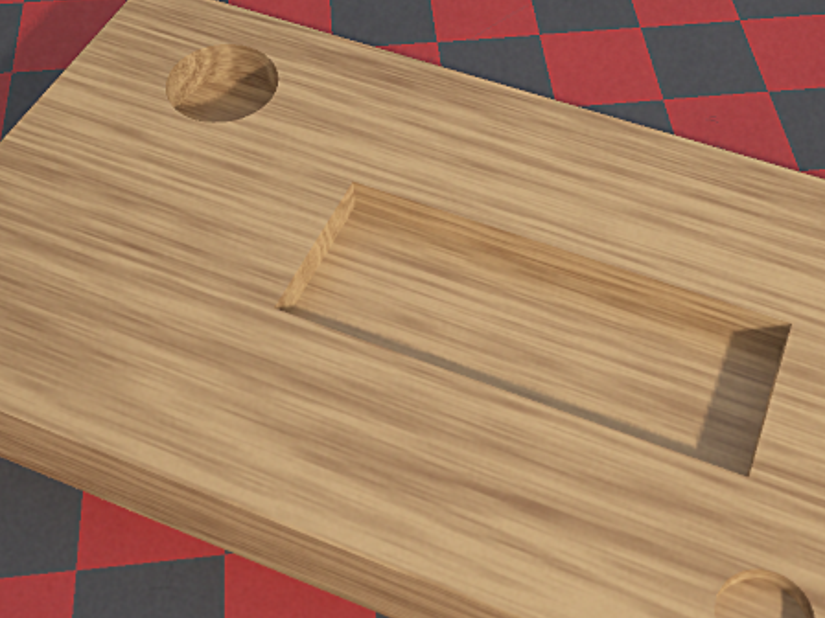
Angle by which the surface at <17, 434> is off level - 90 deg
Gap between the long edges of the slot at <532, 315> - 4 centimetres
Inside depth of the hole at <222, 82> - 1 centimetre
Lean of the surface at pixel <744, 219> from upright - 90 deg
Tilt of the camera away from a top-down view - 35 deg
